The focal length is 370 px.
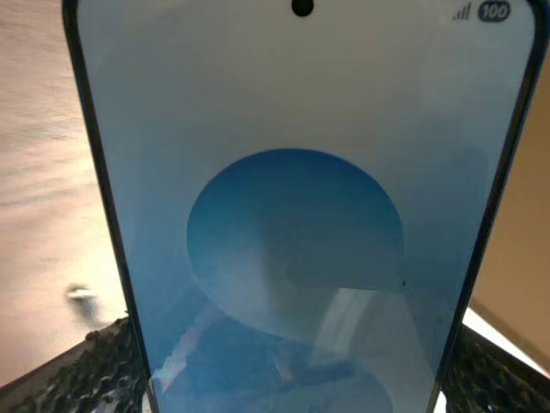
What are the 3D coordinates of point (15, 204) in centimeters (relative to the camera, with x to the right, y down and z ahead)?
(-12.9, -0.1, 19.5)

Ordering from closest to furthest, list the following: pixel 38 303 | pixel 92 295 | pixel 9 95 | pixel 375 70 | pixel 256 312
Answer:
pixel 375 70
pixel 256 312
pixel 9 95
pixel 38 303
pixel 92 295

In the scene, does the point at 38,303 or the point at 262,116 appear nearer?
the point at 262,116

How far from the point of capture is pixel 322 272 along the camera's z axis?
0.080 metres

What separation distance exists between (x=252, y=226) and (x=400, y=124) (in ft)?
0.114

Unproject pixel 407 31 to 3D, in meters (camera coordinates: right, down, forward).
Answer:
(0.022, -0.029, 0.059)

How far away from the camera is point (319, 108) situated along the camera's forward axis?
0.218 feet

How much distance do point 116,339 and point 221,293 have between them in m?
0.024

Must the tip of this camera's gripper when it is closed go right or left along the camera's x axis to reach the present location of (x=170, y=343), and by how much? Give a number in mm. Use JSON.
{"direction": "left", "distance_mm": 31}

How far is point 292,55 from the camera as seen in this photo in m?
0.063

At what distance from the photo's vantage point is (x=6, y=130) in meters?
0.171

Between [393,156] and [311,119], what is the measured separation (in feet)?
0.056

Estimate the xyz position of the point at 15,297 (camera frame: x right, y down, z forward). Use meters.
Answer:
(-0.154, 0.054, 0.232)

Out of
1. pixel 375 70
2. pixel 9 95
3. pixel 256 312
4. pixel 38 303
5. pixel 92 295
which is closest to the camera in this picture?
pixel 375 70

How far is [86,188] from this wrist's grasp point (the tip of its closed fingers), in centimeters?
17.7

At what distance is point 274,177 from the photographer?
0.237 feet

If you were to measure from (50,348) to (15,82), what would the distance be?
20.9 centimetres

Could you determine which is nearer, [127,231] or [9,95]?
[127,231]

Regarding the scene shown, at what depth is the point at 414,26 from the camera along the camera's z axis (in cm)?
5.9

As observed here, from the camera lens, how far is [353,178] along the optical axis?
71mm

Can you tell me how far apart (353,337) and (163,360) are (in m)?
0.046

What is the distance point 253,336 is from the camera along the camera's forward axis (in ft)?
0.286

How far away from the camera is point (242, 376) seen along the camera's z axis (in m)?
0.092

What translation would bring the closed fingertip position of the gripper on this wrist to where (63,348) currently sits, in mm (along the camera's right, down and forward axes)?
(-170, 76, 204)

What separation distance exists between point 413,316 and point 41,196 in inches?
7.78

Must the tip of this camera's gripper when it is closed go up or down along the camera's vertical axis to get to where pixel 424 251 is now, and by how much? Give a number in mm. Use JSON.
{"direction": "up", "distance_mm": 24}

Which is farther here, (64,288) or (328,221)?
(64,288)
